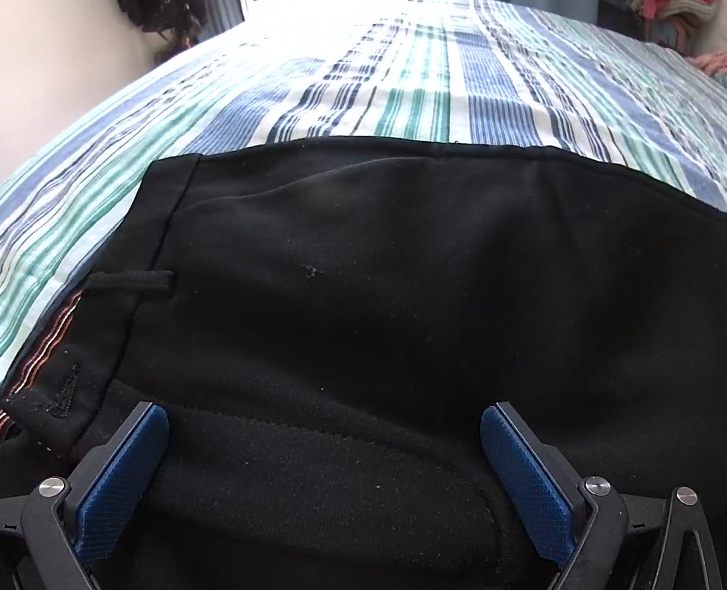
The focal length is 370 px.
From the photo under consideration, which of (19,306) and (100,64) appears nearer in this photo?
(19,306)

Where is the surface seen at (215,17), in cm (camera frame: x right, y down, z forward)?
(-87.1, -177.1, 171.9)

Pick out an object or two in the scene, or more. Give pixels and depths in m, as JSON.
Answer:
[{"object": "striped bed sheet", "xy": [266, 103], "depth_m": 0.279}]

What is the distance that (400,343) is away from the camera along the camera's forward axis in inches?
4.52

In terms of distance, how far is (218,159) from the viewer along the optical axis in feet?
0.638

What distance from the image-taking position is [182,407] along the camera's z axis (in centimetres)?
10.3

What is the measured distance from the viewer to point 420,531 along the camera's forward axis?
8.1 centimetres

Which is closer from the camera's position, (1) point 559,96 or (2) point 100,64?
(1) point 559,96

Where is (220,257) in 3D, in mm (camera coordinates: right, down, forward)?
(-55, -15, 137)

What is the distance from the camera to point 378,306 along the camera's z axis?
0.391 feet

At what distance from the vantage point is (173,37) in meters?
1.597

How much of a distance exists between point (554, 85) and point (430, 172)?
29.8 centimetres

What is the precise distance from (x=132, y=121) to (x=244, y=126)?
15.9cm

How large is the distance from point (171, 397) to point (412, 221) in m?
0.111

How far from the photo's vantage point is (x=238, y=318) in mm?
121

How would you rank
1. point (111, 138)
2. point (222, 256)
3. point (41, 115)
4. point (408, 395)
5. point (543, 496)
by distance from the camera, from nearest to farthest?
1. point (543, 496)
2. point (408, 395)
3. point (222, 256)
4. point (111, 138)
5. point (41, 115)

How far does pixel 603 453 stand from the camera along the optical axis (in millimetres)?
91

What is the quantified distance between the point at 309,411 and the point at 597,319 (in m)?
0.107
